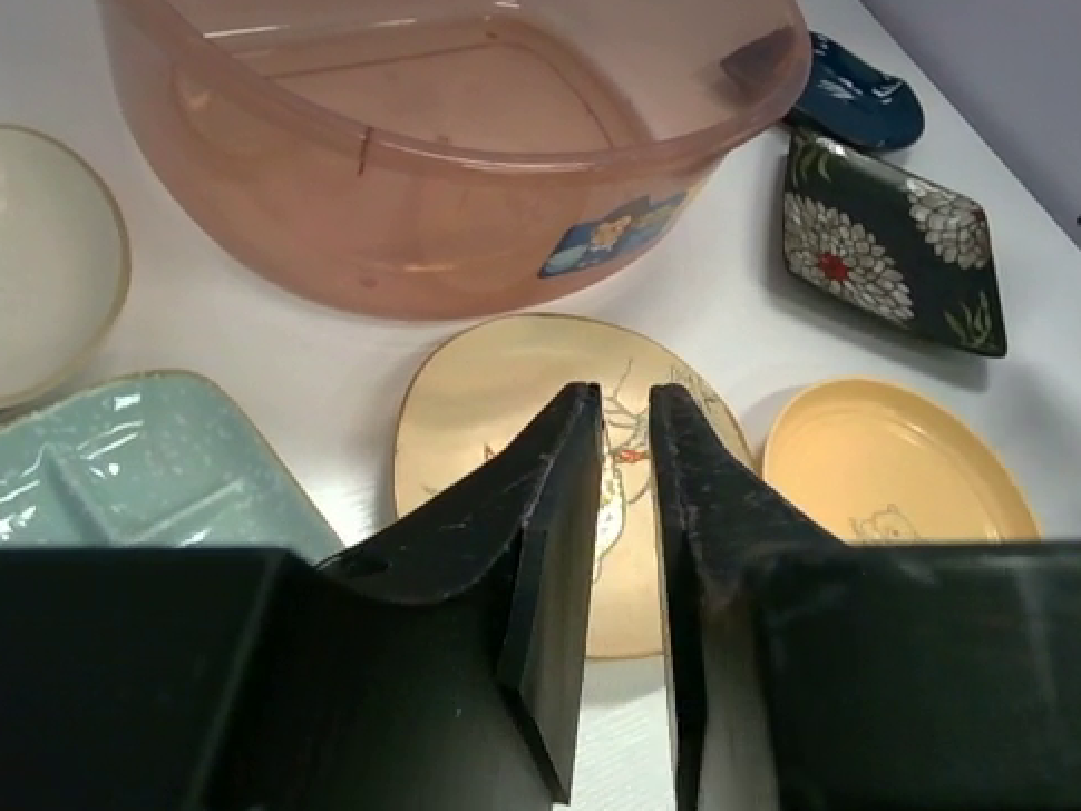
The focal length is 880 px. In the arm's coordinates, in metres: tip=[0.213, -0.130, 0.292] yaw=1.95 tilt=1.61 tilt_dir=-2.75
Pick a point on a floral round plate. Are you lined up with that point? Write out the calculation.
Floral round plate: pixel (493, 377)
Spot straight below the gripper: (375, 782)
Offset right in the picture ≈ 0.023 m
Offset up in the picture ≈ 0.200 m
Picture right, in the arm's axes = (cos(yaw), sin(yaw)) = (cos(1.95), sin(1.95)) = (-0.370, 0.929)
Picture up, in the arm's axes = (-sin(yaw), cos(yaw)) = (-0.929, -0.370)
Move = offset right × picture right + offset up × picture up = 0.023 × (-0.370, 0.929) + 0.200 × (-0.929, -0.370) = (-0.194, -0.053) m
Goal = tip + move = (0.213, -0.130) + (-0.194, -0.053) = (0.019, -0.183) m
Length of the move = √((-0.194)² + (-0.053)²) = 0.201 m
Lined up (within 0.02 m)? 0.201 ≥ 0.02, so no
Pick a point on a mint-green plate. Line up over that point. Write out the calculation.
Mint-green plate: pixel (150, 457)
Spot straight below the gripper: (375, 782)
Offset right in the picture ≈ -0.122 m
Offset up in the picture ≈ 0.112 m
Picture right, in the arm's axes = (cos(yaw), sin(yaw)) = (cos(1.95), sin(1.95)) = (-0.370, 0.929)
Picture up, in the arm's axes = (-sin(yaw), cos(yaw)) = (-0.929, -0.370)
Move = offset right × picture right + offset up × picture up = -0.122 × (-0.370, 0.929) + 0.112 × (-0.929, -0.370) = (-0.059, -0.155) m
Goal = tip + move = (0.213, -0.130) + (-0.059, -0.155) = (0.154, -0.285) m
Length of the move = √((-0.059)² + (-0.155)²) = 0.166 m
Lined up before the move (within 0.02 m)? 0.166 ≥ 0.02, so no
